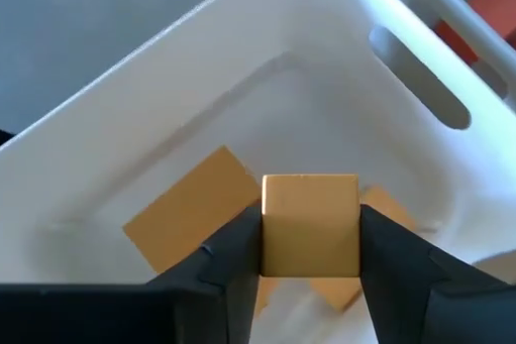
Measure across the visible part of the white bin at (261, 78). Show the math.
Real size ≈ 17.1 cm
Edges: (9, 142), (513, 112)
Size in the image = √((513 − 9)² + (142 − 112)²) = 505 px
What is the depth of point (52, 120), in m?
0.111
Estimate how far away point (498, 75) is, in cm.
12.9
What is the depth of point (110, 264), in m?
0.170
